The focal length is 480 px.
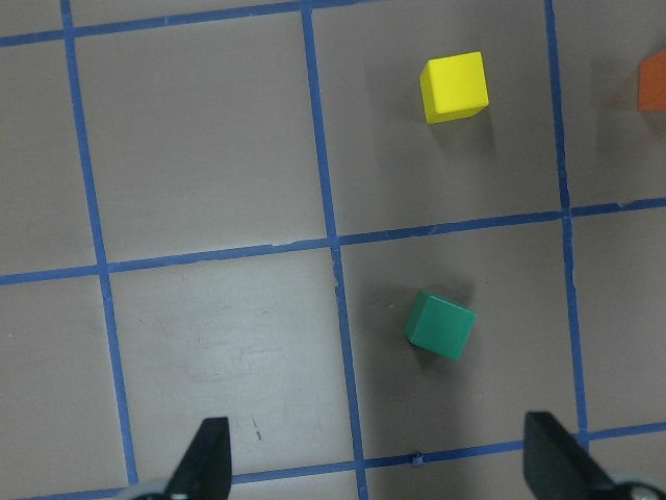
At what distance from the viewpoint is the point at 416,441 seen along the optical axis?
0.51 metres

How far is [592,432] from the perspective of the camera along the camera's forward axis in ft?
1.67

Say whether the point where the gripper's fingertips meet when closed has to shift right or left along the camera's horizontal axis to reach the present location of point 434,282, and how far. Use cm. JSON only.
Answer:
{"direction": "right", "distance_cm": 8.9}

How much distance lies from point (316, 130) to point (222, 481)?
0.40 m

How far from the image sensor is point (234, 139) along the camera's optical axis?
0.48 metres

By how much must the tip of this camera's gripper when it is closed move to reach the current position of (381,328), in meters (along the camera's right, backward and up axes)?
(0.035, -0.338, -0.022)

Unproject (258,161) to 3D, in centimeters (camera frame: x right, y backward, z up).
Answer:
(-7.8, -48.6, 9.1)

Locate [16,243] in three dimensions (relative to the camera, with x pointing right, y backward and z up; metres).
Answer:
(-0.324, -0.487, 0.009)

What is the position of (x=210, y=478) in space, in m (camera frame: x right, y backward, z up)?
(-0.032, -0.124, -0.058)

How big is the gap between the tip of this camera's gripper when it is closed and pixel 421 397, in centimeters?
36.4

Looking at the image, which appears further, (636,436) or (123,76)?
(636,436)

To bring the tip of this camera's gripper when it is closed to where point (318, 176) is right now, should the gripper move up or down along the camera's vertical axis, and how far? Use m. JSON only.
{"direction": "up", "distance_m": 0.134}

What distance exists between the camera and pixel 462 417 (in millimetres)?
506

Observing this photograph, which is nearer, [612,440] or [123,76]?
[123,76]

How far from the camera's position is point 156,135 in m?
0.48

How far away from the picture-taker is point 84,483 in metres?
0.50

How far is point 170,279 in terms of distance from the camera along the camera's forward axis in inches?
19.37

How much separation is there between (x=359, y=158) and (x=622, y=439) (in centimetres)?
40.6

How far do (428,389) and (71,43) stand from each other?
0.50 m

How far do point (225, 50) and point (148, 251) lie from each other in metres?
0.21

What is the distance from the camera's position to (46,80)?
0.48 meters

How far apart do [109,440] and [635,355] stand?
1.824ft

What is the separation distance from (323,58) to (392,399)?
0.35 m

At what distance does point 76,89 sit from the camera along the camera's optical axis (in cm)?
47.9
